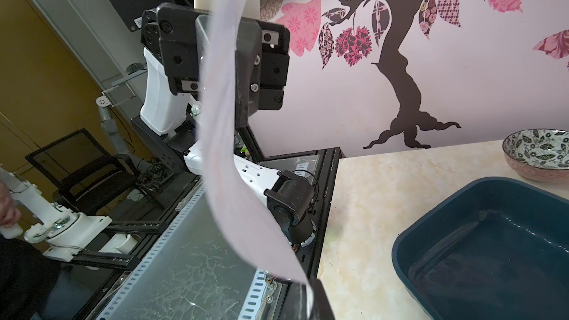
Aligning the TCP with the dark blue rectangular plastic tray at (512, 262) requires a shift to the right.
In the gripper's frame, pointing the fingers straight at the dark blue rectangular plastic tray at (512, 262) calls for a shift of 11.8 inches right and 6.8 inches down.
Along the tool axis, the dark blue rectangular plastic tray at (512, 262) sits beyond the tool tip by 6.8 inches.
